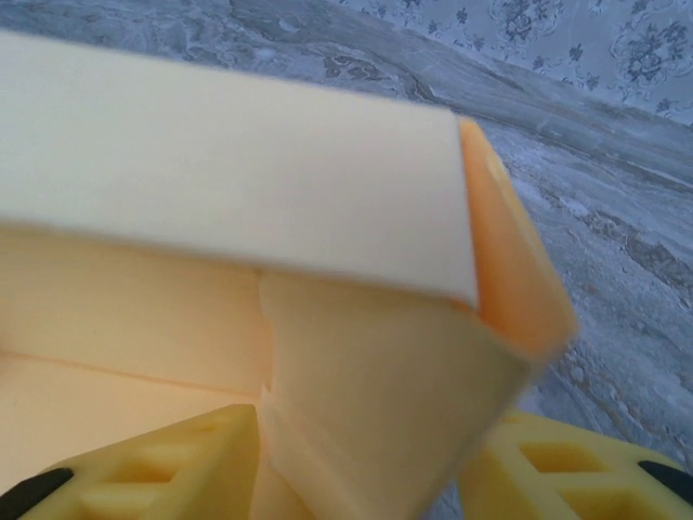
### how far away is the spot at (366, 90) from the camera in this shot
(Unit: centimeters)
30.4 centimetres.

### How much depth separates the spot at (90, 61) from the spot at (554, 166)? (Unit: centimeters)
20.0 centimetres.

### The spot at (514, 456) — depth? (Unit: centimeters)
6.6 centimetres.

